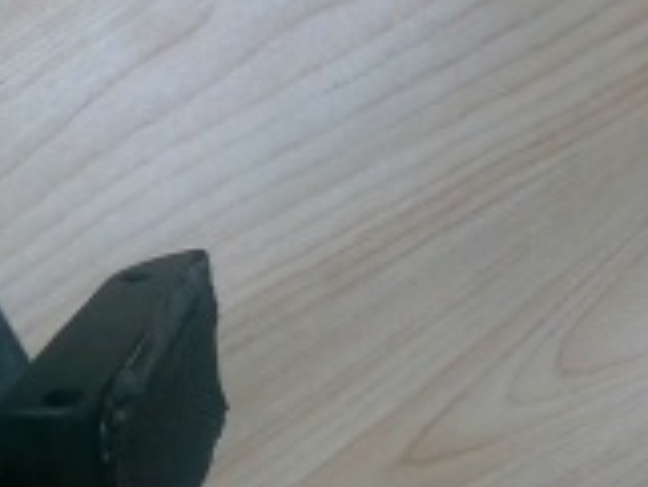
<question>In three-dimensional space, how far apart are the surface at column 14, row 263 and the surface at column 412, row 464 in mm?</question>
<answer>119 millimetres</answer>
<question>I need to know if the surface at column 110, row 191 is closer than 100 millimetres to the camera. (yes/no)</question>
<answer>no</answer>
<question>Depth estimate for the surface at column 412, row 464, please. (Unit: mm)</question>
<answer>222 millimetres</answer>
